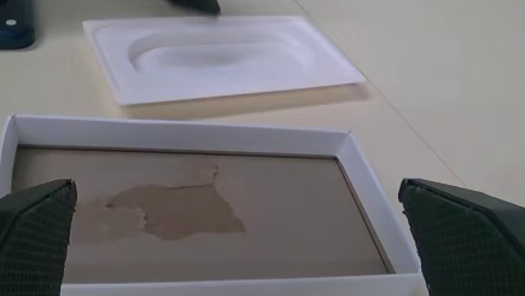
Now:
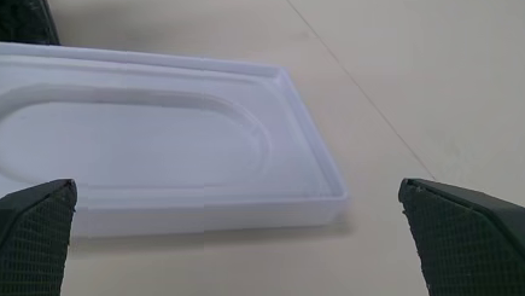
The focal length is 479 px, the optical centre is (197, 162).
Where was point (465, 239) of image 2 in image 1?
on the gripper
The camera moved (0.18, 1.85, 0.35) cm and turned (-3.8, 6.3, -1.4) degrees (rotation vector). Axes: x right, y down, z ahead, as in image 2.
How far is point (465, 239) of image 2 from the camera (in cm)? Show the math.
In image 1: it moves with the camera, so can't triangulate
Estimated depth ≈ 7.8 cm
